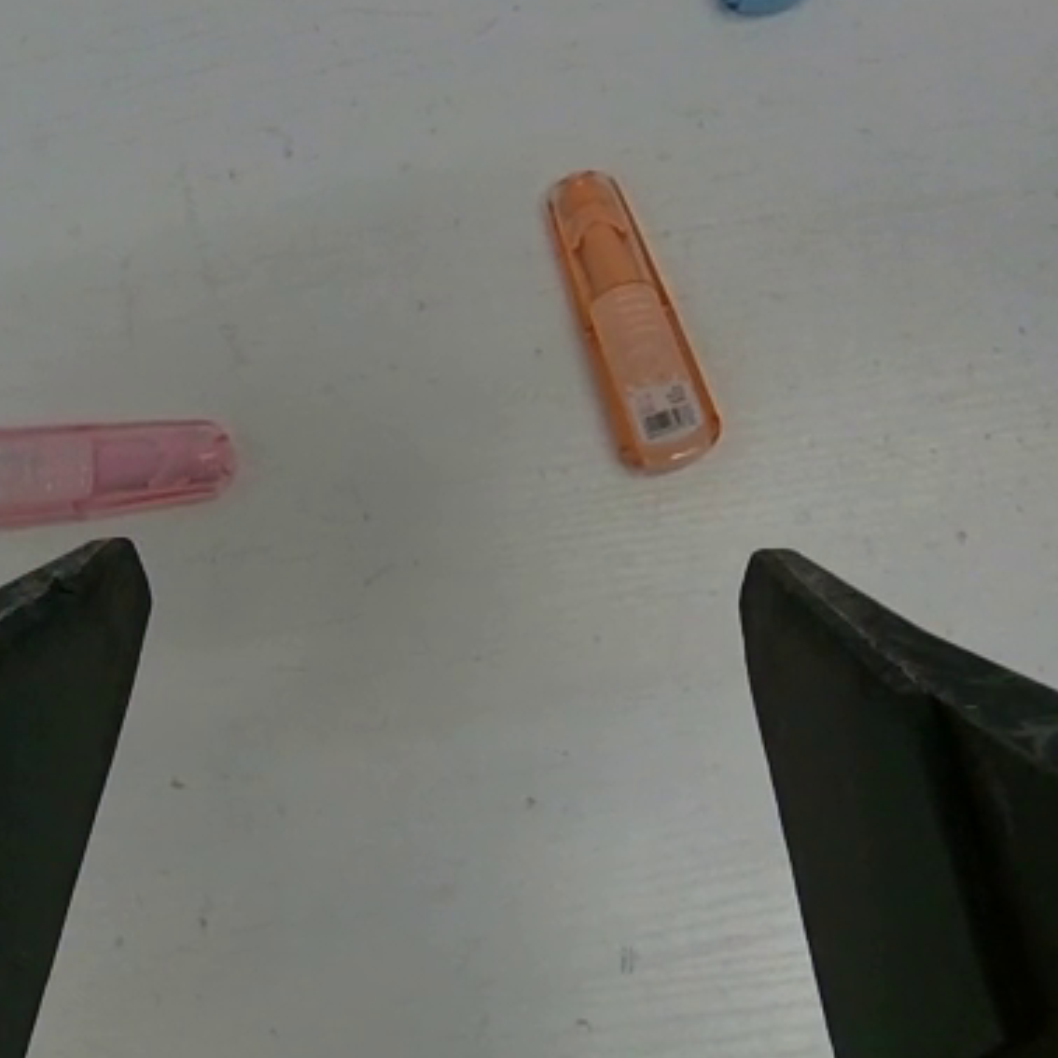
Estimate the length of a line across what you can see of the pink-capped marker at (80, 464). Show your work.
Physical size ≈ 2.6 cm
Edges: (78, 427), (83, 519)
Size in the image = √((83 − 78)² + (519 − 427)²) = 92 px
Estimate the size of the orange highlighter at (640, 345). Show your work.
Physical size ≈ 8.6 cm
Edges: (585, 171), (678, 465)
Size in the image = √((678 − 585)² + (465 − 171)²) = 308 px
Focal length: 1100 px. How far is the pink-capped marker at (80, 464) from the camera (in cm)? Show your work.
Depth = focal length × physical size / size in the image = 1100 × 2.6 / 92 = 31.1 cm
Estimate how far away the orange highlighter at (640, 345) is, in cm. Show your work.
Depth = focal length × physical size / size in the image = 1100 × 8.6 / 308 = 30.7 cm
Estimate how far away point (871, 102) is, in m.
0.311
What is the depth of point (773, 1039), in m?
0.270
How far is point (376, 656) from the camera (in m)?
0.296
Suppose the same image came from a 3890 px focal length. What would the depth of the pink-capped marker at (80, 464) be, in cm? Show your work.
Depth = focal length × physical size / size in the image = 3890 × 2.6 / 92 = 109.9 cm
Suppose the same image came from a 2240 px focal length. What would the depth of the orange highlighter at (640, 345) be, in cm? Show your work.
Depth = focal length × physical size / size in the image = 2240 × 8.6 / 308 = 62.5 cm
